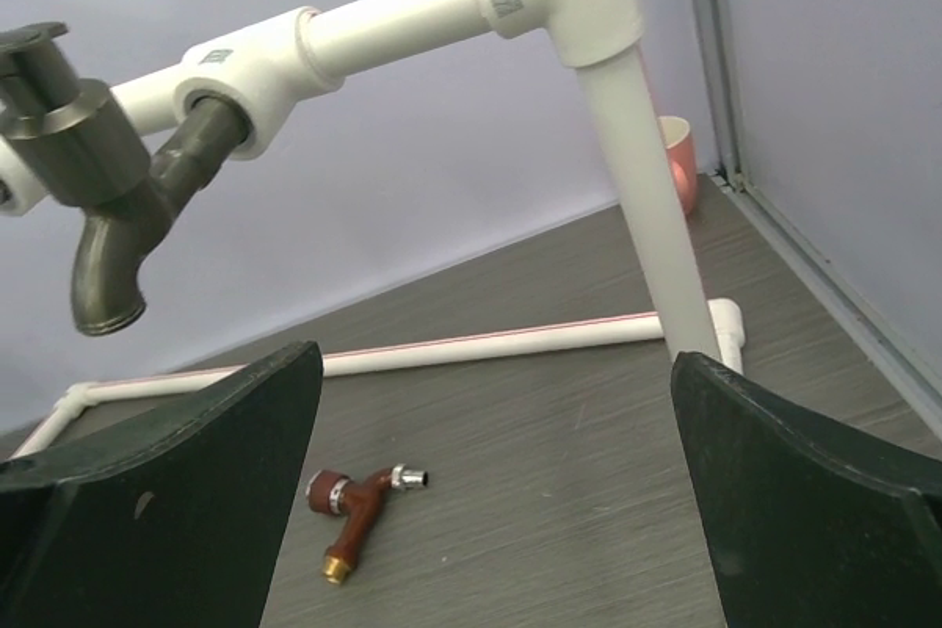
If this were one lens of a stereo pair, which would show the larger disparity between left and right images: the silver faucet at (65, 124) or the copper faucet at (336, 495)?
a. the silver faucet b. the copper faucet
a
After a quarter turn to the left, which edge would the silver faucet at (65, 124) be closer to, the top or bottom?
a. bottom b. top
a
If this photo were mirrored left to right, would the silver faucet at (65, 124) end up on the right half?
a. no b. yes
b
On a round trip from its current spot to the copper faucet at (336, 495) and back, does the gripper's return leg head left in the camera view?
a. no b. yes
a
